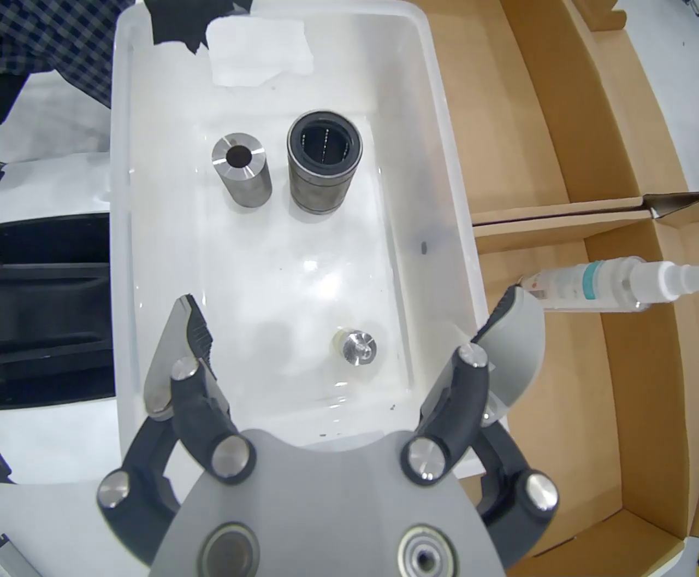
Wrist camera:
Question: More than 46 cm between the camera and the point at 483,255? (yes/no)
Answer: no

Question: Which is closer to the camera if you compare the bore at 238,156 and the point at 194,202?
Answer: the bore at 238,156

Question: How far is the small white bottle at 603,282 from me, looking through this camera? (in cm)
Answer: 17.8 cm

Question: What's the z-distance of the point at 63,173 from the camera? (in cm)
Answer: 42.9 cm

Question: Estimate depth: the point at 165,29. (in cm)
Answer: 15.4 cm

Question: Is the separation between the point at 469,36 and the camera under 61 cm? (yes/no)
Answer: yes

